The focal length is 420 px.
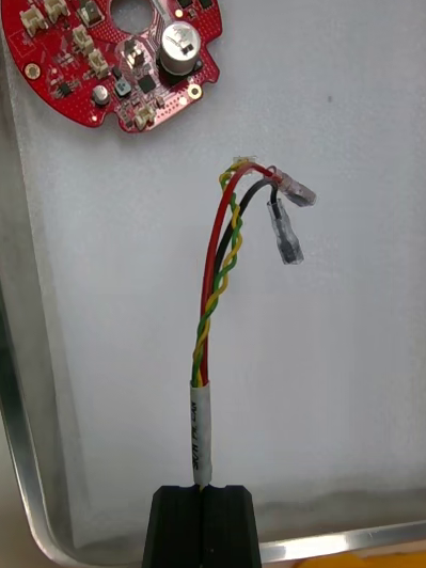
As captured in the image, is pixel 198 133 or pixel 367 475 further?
pixel 367 475

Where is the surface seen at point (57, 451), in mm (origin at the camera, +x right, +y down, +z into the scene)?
(-80, 86, 212)

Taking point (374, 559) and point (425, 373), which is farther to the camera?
point (374, 559)

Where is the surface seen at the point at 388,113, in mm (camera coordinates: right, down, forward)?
(84, -82, 205)

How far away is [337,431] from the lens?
23.2cm

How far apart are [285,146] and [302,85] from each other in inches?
1.12

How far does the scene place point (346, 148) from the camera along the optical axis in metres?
0.21

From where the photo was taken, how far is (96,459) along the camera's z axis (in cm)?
22.3

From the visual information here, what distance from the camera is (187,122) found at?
0.647 feet

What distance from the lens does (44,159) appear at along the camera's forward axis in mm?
196

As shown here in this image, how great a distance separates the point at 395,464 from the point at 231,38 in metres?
0.24

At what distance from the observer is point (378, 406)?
0.23 m

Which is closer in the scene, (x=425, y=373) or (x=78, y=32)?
(x=78, y=32)

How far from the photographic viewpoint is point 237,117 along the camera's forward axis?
0.20 metres

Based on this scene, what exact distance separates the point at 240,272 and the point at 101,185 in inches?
3.11

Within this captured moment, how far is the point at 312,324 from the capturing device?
220mm

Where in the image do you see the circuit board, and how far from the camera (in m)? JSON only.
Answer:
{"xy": [116, 37], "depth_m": 0.181}

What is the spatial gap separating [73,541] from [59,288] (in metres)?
0.13
